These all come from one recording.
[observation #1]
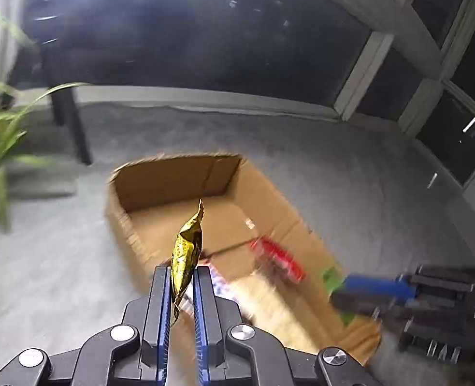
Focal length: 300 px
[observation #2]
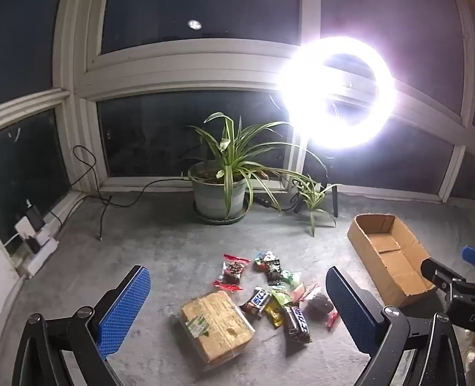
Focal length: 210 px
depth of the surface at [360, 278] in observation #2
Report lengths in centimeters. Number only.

37.4

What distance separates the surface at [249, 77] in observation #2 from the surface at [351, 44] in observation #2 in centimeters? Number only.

27.1

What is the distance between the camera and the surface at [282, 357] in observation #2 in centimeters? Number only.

24.3

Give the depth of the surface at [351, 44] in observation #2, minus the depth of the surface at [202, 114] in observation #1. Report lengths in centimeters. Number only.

-21.6

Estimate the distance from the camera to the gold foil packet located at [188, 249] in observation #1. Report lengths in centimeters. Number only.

11.1

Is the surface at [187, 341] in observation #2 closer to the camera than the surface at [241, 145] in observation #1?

yes

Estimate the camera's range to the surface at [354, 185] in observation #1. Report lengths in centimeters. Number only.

59.1

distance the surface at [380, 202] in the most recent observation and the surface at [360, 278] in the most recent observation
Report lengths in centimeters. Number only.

42.8

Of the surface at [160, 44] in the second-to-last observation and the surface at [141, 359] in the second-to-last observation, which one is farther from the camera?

surface at [160, 44] in the second-to-last observation

